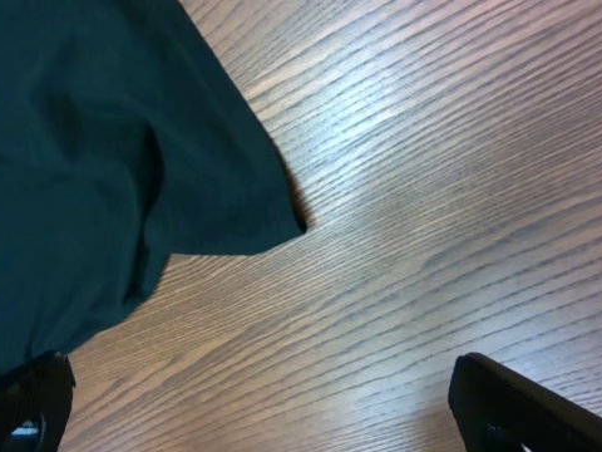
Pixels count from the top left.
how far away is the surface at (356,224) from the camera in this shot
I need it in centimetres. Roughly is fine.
29 centimetres
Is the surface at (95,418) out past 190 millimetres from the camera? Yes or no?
yes
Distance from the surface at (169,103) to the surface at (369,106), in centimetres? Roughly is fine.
14 centimetres
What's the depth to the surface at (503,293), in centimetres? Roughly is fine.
27 centimetres
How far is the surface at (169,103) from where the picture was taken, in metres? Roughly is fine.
0.29 metres
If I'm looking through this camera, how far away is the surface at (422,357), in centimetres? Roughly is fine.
30 centimetres
